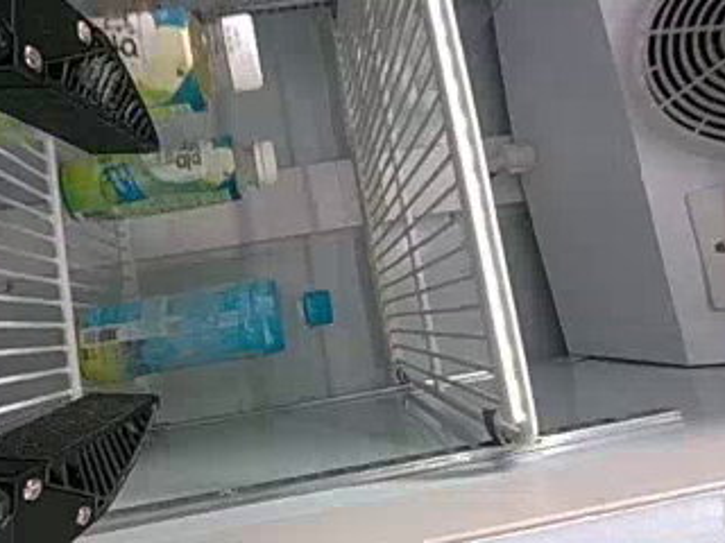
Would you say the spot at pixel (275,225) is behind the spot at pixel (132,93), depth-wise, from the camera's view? yep
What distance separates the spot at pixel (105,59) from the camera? Looks like 14.6 centimetres.
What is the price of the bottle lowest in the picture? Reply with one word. Unknown
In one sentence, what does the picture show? Your black gripper fingers are reaching towards plastic bottles on a wire-shelved unit that looks like a fridge, with a round vent grille off to the right.
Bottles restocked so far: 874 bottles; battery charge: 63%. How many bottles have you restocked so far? 874 bottles
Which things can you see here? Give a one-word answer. Bottles
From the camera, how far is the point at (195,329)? Close to 37.7 centimetres.
